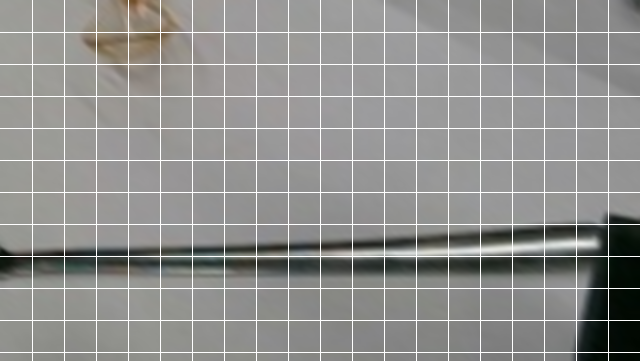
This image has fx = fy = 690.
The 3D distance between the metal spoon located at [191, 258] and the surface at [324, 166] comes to 4.2 centimeters.
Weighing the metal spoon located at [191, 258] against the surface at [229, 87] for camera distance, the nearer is the metal spoon located at [191, 258].
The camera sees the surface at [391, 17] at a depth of 21.6 centimeters.
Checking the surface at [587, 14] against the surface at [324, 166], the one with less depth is the surface at [324, 166].
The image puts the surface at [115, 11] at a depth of 21.9 centimeters.
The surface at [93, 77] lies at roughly 19.8 centimeters from the camera.
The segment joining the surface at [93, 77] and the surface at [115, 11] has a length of 3.3 centimeters.
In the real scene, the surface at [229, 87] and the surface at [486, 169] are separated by 7.2 centimeters, point to point.
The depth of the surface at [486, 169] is 17.7 centimeters.
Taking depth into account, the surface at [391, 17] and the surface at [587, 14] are 5.5 centimeters apart.
